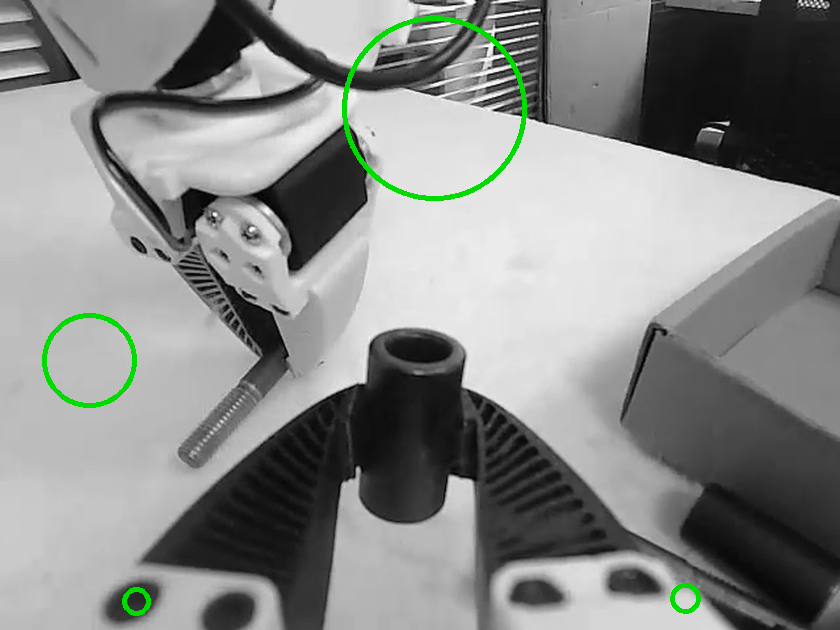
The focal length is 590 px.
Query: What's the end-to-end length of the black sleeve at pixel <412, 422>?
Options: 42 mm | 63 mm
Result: 42 mm
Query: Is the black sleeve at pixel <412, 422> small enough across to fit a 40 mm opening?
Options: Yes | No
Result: Yes
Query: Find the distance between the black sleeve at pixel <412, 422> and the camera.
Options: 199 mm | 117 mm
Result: 117 mm
